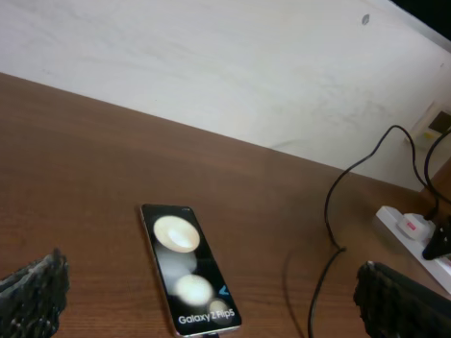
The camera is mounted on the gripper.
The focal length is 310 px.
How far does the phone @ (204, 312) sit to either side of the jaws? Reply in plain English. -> For the fingers to line up with the phone @ (204, 312), the hand should shift 0.013 m left.
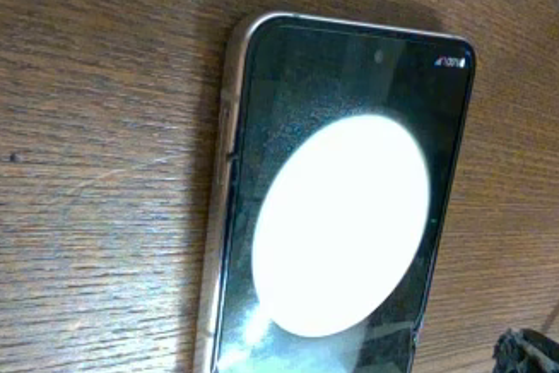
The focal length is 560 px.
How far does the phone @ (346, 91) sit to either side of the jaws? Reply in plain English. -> For the fingers to line up with the phone @ (346, 91), the hand should shift 0.023 m right.
